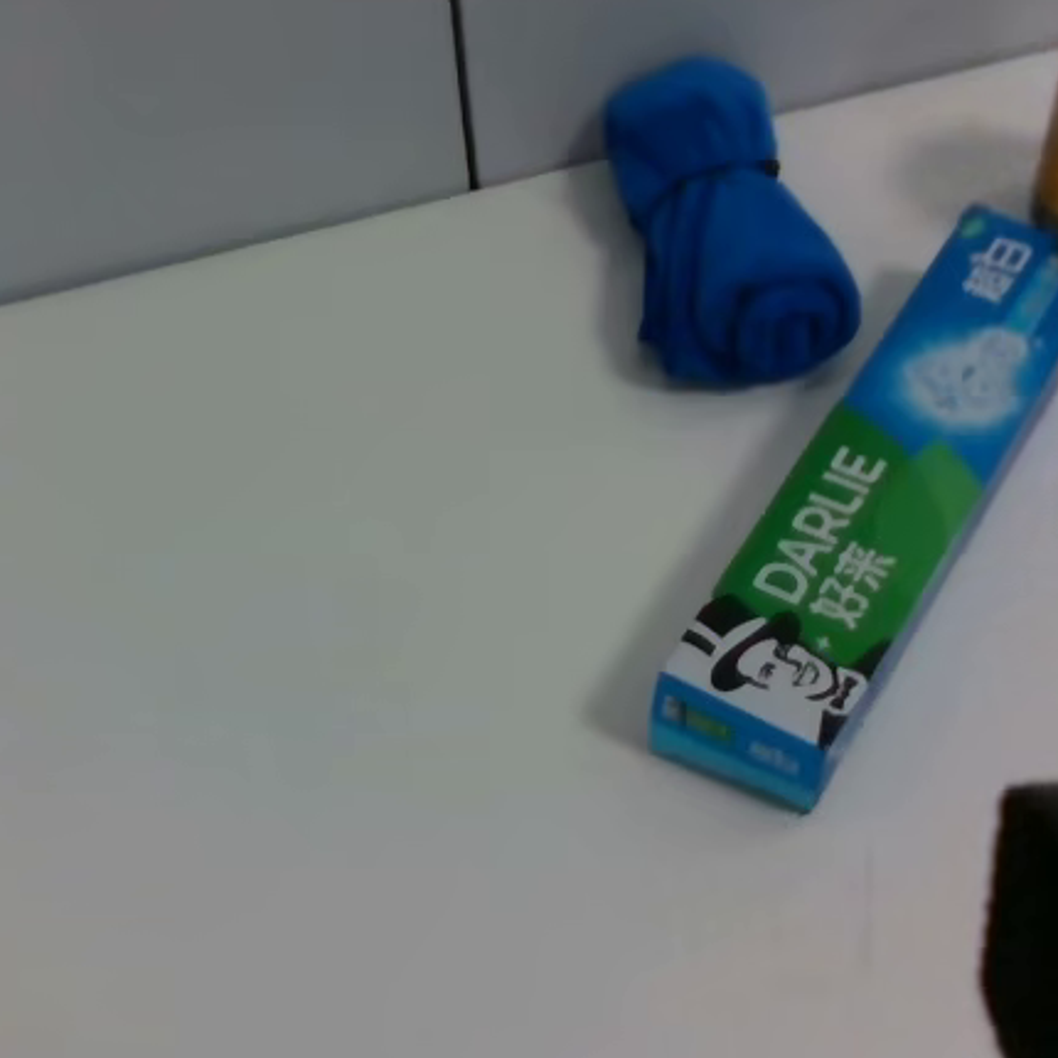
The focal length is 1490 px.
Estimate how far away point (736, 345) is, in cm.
55.4
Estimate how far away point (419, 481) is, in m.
0.583
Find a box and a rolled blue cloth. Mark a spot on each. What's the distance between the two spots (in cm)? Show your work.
Box: at (877, 549), depth ≈ 47.9 cm
Rolled blue cloth: at (729, 259), depth ≈ 54.8 cm
Difference in the image plane ≈ 10.9 cm
Depth difference = 54.8 - 47.9 = 6.9 cm
Distance = √(difference in the image plane² + depth difference²) = √(10.9² + 6.9²) = 12.9 cm
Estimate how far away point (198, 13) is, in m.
0.600
